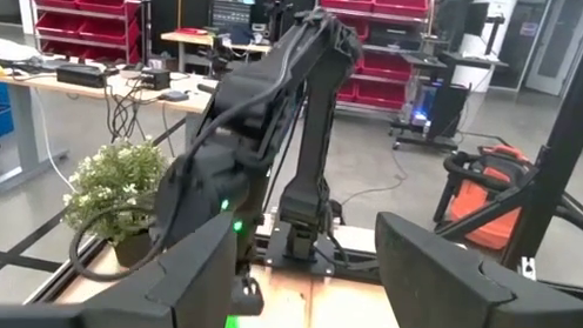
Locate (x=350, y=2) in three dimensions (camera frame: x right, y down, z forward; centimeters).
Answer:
(64.6, -175.9, 419.1)

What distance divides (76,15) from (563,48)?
17.789ft

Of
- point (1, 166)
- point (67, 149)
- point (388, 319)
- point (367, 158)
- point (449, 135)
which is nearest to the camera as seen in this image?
point (388, 319)

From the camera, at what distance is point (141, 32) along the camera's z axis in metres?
4.136

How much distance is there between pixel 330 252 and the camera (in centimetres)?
72.6

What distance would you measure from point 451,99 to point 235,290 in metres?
3.906

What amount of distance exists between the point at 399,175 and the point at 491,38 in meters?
1.769

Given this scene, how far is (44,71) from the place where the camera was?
2137 mm

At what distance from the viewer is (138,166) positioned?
59.0cm

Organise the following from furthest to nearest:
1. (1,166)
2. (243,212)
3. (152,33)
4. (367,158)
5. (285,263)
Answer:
(152,33)
(367,158)
(1,166)
(285,263)
(243,212)

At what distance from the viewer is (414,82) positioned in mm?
4114

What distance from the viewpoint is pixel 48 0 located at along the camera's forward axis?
3824mm

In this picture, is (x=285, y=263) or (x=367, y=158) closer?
(x=285, y=263)

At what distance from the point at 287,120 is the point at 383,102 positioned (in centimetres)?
425.2

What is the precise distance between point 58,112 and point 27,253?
229.7cm

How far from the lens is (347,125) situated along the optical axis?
449.5 centimetres

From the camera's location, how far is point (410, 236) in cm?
8.6

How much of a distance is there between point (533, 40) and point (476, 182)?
122.45 inches

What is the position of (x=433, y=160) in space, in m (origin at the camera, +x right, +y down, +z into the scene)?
(1.373, -0.033, 3.763)

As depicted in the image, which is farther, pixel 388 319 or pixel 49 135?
pixel 49 135

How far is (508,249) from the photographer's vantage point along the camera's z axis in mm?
663

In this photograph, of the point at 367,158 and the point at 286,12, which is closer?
the point at 367,158

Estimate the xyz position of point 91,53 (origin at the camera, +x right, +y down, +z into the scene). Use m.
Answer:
(-2.252, -1.241, 4.158)
